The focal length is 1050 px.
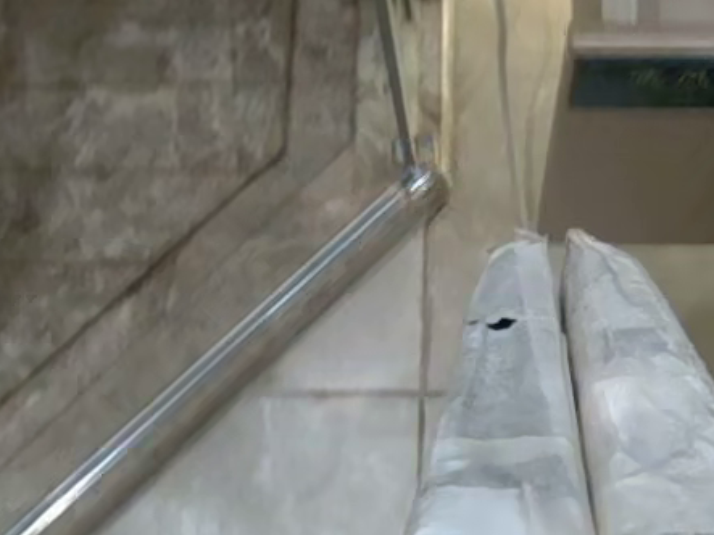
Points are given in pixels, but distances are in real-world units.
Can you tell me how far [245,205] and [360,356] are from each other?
138mm

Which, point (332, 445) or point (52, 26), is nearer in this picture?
point (332, 445)

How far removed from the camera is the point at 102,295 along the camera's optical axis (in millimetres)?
757

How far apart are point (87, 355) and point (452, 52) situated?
0.35 m

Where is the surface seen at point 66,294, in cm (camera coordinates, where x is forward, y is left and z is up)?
(75.8, 20.3, -1.9)

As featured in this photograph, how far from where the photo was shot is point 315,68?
81.4cm

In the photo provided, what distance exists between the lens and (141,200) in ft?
2.56

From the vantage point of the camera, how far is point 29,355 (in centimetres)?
74.6

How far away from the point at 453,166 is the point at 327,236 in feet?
0.37

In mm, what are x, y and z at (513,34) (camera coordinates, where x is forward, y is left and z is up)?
(817, -120, 181)

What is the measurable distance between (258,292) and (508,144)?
219 millimetres

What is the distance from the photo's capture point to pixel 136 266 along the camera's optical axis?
76.3cm

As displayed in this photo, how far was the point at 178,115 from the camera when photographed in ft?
2.63

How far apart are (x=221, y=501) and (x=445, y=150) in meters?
0.30

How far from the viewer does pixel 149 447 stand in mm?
710

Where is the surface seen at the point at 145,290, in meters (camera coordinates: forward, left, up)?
(0.758, 0.149, -0.017)

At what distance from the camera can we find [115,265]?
2.506ft

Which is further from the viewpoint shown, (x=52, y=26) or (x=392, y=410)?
(x=52, y=26)

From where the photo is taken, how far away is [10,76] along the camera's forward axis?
815 millimetres

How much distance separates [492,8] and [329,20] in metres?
0.13
